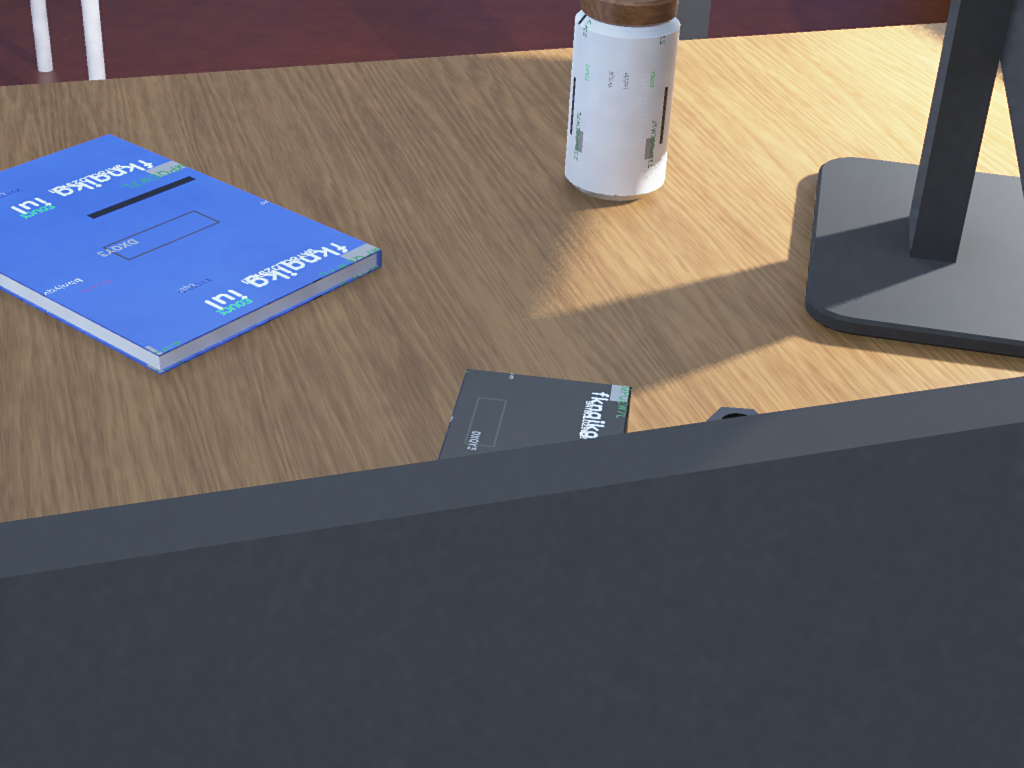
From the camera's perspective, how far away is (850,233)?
0.90 meters

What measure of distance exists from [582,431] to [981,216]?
17.09 inches

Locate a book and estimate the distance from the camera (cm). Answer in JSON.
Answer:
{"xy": [159, 252], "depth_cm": 83.4}

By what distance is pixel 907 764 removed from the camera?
462mm

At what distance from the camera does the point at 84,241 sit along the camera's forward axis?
0.84 metres

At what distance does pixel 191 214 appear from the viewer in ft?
2.87

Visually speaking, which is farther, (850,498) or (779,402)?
(779,402)

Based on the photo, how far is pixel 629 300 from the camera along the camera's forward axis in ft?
2.74

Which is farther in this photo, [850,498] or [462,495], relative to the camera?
[850,498]

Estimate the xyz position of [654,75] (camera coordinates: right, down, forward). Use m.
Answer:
(0.082, -0.177, 0.900)

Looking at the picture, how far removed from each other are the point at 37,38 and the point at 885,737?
285.4cm

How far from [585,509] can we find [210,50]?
296.8 centimetres

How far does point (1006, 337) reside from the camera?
799 mm

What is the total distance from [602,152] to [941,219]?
7.80 inches

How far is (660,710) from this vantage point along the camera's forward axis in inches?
16.39

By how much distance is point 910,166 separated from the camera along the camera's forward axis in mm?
982

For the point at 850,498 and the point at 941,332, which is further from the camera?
the point at 941,332

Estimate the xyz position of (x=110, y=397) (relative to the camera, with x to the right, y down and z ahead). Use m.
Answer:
(-0.187, 0.006, 0.731)
